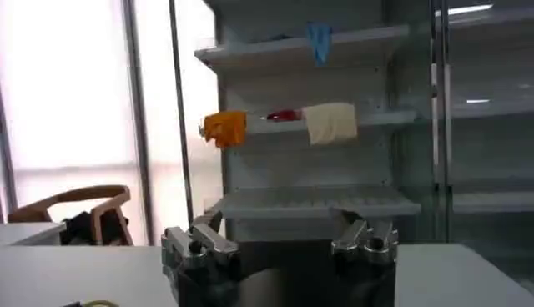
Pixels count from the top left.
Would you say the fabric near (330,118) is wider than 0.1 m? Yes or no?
yes
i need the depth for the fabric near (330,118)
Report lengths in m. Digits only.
1.097
